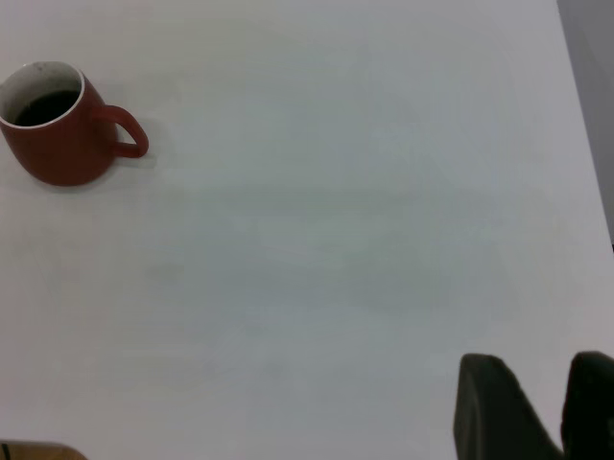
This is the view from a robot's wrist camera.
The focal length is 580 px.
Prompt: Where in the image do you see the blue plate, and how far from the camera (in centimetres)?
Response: Not in the image.

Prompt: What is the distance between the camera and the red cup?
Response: 50.9 centimeters.

